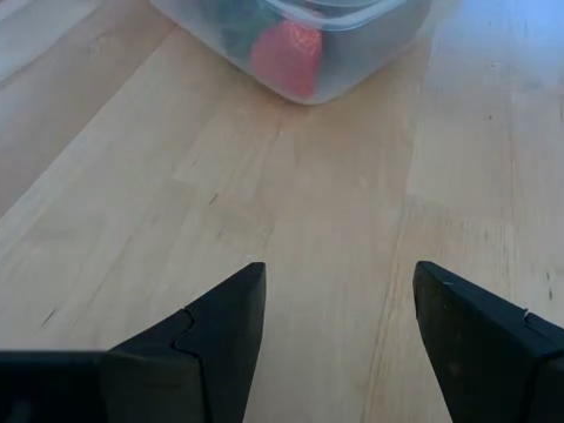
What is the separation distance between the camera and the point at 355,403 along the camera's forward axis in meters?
0.114

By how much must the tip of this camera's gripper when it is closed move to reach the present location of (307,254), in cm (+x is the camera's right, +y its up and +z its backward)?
(-0.5, 0.4, -3.3)

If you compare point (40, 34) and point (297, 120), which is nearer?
point (297, 120)

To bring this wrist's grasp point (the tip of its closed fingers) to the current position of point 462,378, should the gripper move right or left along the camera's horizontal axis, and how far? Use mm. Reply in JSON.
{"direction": "right", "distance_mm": 21}

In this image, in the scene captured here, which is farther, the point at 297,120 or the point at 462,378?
the point at 297,120

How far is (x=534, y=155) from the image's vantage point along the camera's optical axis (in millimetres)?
179

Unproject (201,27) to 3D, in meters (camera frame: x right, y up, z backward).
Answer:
(-0.040, 0.092, -0.192)

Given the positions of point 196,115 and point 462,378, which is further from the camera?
point 196,115

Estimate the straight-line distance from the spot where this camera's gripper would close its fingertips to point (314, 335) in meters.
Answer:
0.027

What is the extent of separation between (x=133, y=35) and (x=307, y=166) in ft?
0.416

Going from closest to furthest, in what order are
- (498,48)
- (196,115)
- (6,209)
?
(6,209) < (196,115) < (498,48)

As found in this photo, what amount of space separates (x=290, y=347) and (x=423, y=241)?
0.220 feet

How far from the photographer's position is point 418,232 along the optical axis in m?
0.150

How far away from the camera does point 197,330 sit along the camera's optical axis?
68mm

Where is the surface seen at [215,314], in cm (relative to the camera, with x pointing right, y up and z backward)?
(-1.3, -2.0, -7.5)

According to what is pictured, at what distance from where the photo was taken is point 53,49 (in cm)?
19.9

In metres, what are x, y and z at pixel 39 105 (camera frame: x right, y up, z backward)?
(-0.110, 0.048, -0.176)

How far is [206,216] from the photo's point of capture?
0.487 feet

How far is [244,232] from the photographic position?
0.146 meters

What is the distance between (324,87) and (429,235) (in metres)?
0.079

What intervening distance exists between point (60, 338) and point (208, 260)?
0.051 m

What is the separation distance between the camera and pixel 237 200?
154 mm

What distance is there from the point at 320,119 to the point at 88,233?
111 millimetres

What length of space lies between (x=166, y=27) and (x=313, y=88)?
10.5 cm

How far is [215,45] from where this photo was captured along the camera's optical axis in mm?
195

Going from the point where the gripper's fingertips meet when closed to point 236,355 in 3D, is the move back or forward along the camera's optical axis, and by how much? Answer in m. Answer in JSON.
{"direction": "back", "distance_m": 0.028}

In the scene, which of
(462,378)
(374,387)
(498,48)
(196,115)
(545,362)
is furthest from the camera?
(498,48)
